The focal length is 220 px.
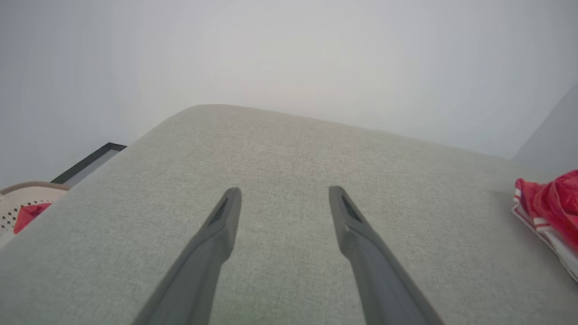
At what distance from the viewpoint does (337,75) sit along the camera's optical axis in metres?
0.59

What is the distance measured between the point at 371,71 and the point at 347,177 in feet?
1.37

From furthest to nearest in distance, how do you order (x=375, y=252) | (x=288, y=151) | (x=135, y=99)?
1. (x=135, y=99)
2. (x=288, y=151)
3. (x=375, y=252)

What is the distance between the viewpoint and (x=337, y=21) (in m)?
0.52

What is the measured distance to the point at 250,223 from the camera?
0.22 meters

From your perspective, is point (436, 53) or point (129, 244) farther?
point (436, 53)

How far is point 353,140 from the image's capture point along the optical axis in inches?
15.08

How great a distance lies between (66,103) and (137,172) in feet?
2.44

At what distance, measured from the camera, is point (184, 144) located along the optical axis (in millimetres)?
329

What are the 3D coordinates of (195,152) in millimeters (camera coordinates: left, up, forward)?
(132, 29, 311)

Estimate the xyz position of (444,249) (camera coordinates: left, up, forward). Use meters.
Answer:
(-0.157, -0.078, 0.218)

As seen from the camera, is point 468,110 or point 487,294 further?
point 468,110

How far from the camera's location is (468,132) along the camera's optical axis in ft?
2.03

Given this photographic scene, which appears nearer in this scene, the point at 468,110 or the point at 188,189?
the point at 188,189

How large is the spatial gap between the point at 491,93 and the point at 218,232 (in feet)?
2.49

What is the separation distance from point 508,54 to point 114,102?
46.39 inches

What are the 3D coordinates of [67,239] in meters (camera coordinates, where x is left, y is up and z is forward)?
(0.209, -0.063, 0.197)

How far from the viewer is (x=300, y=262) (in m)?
0.20

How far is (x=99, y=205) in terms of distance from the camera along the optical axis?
23.2 centimetres

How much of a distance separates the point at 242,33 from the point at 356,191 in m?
0.53

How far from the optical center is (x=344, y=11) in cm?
50.5

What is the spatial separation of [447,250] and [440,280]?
38 mm

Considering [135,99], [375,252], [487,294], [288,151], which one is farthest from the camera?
[135,99]
